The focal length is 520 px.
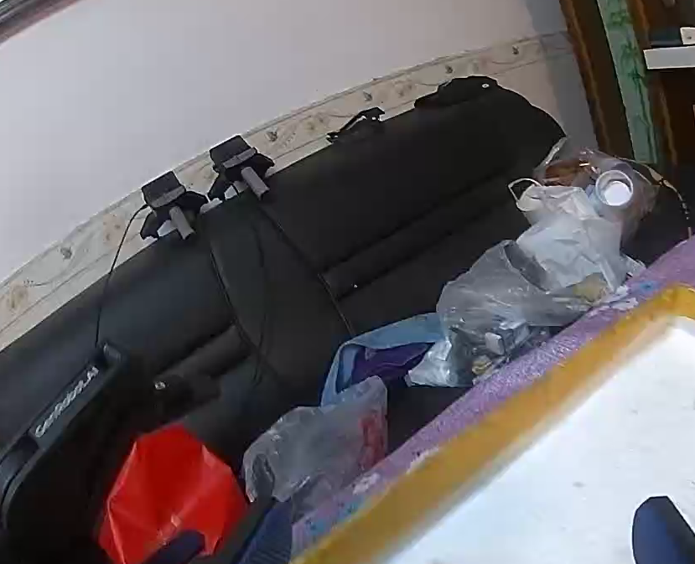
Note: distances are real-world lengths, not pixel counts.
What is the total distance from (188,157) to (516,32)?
1.086 meters

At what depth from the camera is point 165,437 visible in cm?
74.7

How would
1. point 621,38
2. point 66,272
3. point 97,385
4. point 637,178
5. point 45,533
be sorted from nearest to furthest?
point 45,533
point 97,385
point 637,178
point 66,272
point 621,38

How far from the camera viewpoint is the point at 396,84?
1380mm

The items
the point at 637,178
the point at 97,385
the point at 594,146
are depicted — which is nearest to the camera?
the point at 97,385

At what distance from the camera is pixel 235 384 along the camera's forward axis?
39.37 inches

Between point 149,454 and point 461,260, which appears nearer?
point 149,454

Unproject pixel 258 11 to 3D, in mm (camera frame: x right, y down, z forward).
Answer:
(-262, -703, 1202)

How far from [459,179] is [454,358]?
0.506m

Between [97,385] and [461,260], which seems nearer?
[97,385]

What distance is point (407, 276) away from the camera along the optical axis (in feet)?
3.677

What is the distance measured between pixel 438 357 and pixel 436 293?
0.696ft

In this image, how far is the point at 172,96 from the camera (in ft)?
3.812

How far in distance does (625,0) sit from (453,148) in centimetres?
67.9

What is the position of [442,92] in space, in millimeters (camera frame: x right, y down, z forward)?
(238, -531, 1349)

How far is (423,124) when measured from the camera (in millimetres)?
1223

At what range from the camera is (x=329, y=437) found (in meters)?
0.787

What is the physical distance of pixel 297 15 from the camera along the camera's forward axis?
1.242 metres

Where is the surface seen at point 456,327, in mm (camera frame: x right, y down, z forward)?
(190, 79, 884)

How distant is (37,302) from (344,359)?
0.771 meters

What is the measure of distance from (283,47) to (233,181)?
0.397 m

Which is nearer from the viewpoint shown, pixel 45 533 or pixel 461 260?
pixel 45 533

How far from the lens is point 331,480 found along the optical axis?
2.417 ft
